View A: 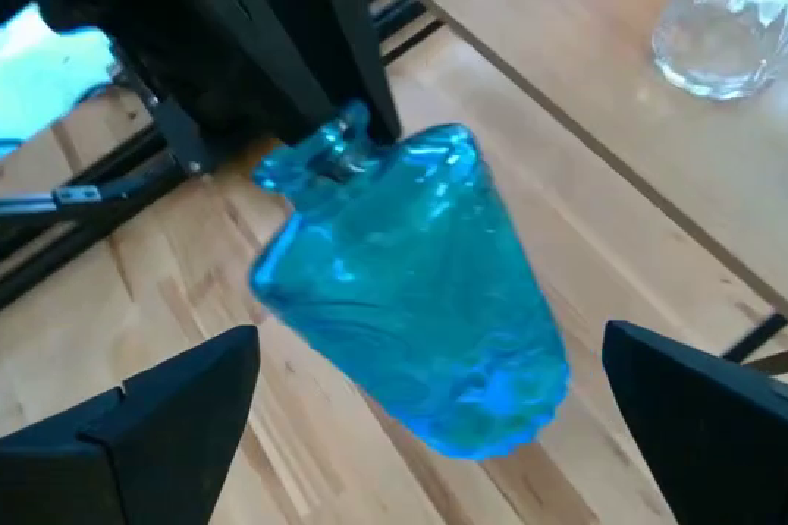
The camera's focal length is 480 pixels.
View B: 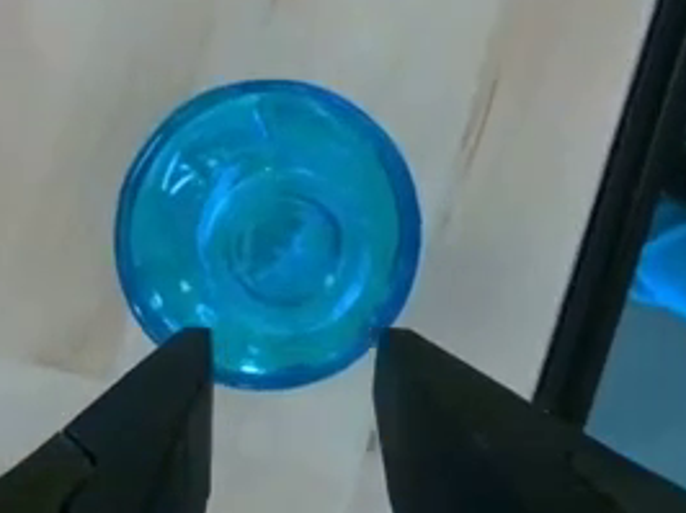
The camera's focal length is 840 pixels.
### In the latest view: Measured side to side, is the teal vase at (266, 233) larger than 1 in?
Yes.

